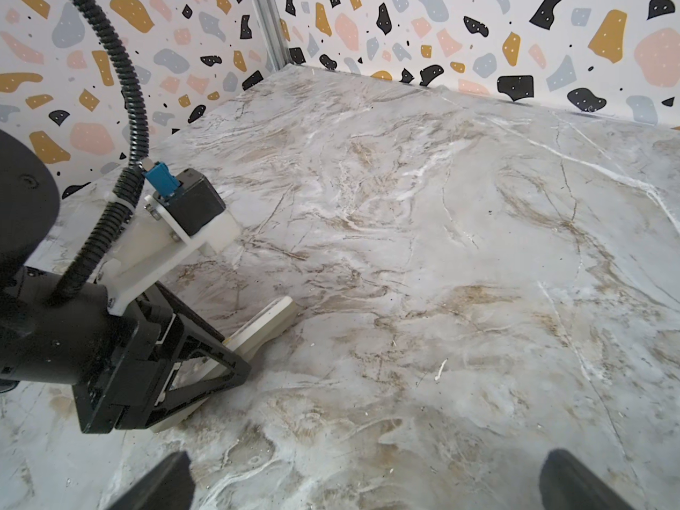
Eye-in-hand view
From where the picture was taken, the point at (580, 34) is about 45 centimeters away.
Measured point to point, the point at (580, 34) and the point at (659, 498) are 49 centimeters apart.
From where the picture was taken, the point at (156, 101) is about 72 centimeters away.
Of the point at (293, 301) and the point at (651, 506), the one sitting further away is the point at (293, 301).
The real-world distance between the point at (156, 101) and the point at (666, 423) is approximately 83 centimeters.
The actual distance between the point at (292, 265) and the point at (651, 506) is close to 33 centimeters.
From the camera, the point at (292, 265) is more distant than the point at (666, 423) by 17 centimeters.
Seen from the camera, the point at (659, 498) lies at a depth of 19 centimeters.
